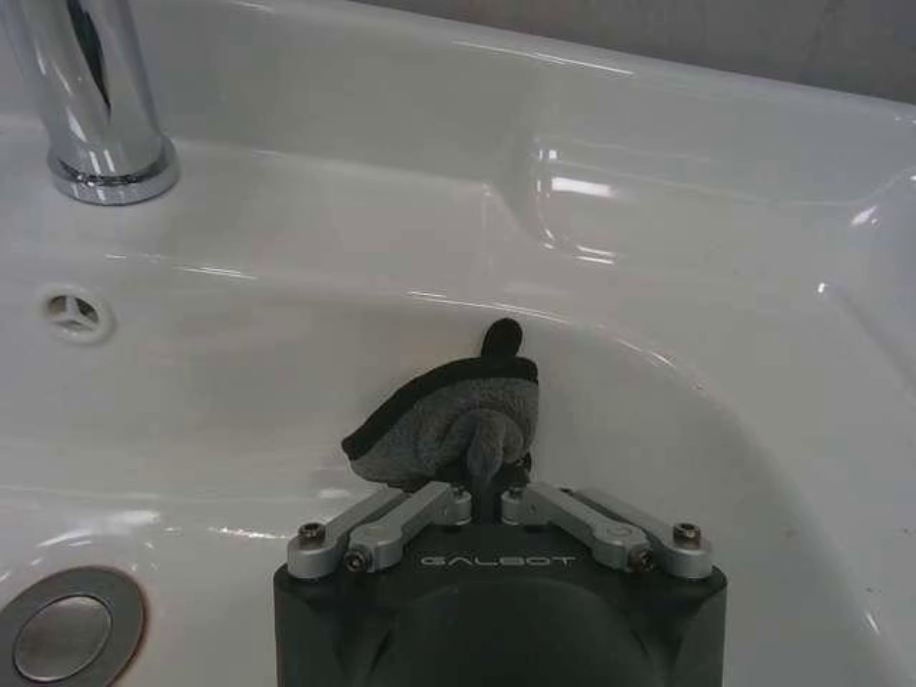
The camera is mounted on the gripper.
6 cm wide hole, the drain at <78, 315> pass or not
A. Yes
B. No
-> A
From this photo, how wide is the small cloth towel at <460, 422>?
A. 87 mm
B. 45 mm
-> B
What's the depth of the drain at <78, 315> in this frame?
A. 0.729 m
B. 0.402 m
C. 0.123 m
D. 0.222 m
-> D
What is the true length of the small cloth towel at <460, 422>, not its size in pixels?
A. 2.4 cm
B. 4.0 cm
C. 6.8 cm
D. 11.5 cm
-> C
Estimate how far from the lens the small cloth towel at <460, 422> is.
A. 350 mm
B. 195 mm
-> B
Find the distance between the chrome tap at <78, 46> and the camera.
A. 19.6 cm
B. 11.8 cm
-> A
